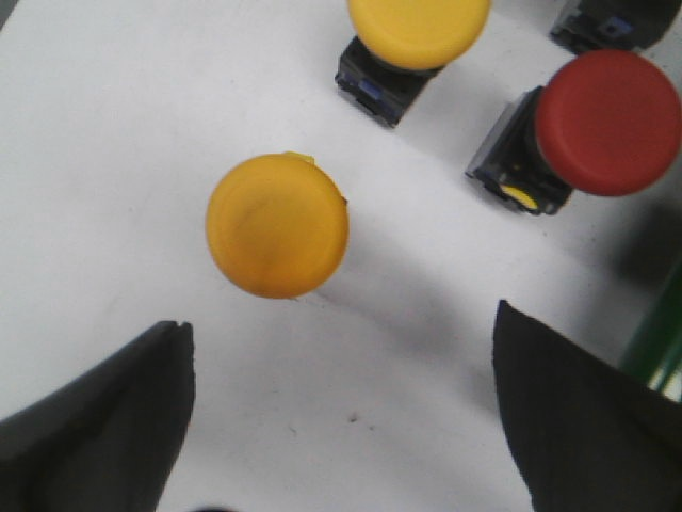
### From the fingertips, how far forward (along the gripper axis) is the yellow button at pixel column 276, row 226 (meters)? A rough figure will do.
0.03 meters.

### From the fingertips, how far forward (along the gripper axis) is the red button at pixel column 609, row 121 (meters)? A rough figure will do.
0.04 meters.

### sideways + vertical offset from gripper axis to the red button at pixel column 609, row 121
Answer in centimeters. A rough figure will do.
7 centimeters right; 5 centimeters up.

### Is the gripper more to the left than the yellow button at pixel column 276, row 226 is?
No.

